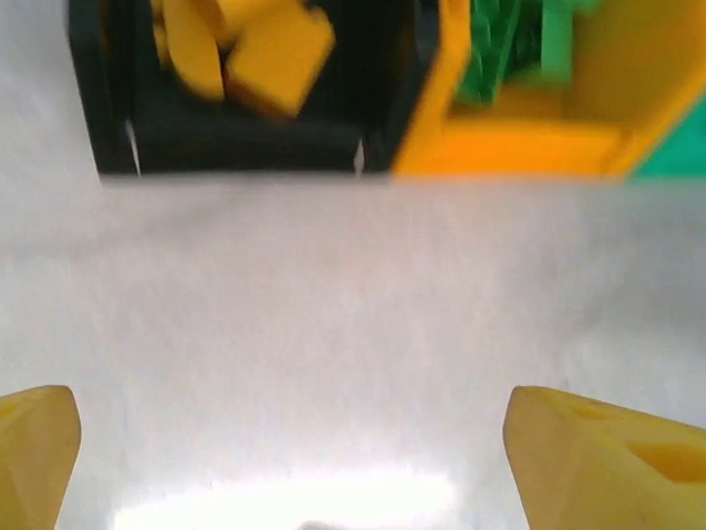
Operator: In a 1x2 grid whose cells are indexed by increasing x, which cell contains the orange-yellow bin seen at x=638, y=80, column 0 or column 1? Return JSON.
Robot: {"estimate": "column 1"}
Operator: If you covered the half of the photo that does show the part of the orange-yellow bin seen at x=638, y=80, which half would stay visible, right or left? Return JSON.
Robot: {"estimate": "left"}
